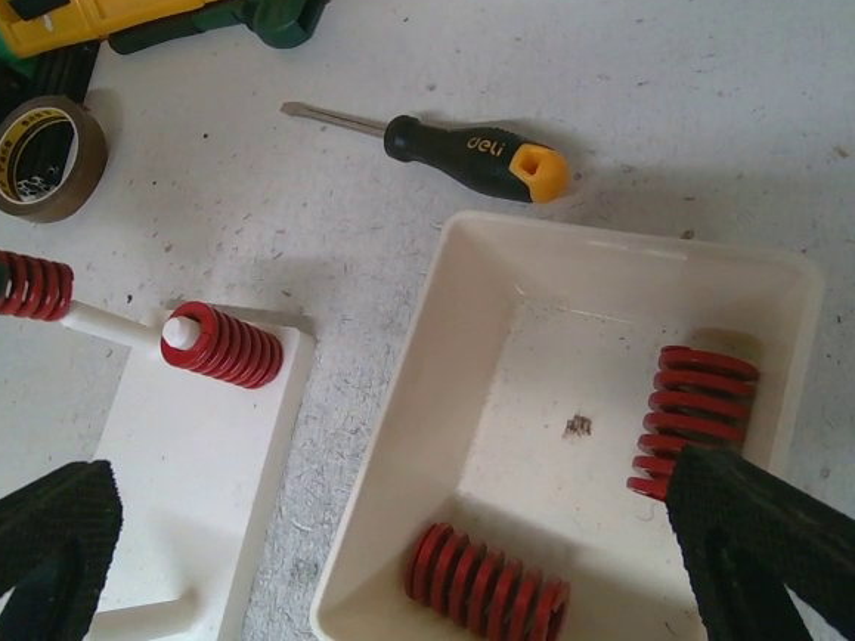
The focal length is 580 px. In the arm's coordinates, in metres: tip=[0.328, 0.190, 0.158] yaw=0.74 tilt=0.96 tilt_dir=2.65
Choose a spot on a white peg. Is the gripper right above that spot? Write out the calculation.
White peg: at (99, 322)
Spot straight below the gripper: (552, 512)
Gap right in the image: about -0.204 m
Gap up in the image: about 0.091 m
Image right, in the arm's axes = (cos(yaw), sin(yaw)) = (cos(0.74), sin(0.74)) = (0.738, 0.674)
Image up, in the arm's axes = (-sin(yaw), cos(yaw)) = (-0.674, 0.738)
Move = gap right * image right + gap up * image up = -0.204 * (0.738, 0.674) + 0.091 * (-0.674, 0.738) = (-0.212, -0.070) m
New position = tip + move = (0.328, 0.190) + (-0.212, -0.070) = (0.116, 0.120) m
Length of the move = sqrt((-0.212)^2 + (-0.070)^2) = 0.223 m
Lined up (within 0.02 m)? 0.223 >= 0.02, so no
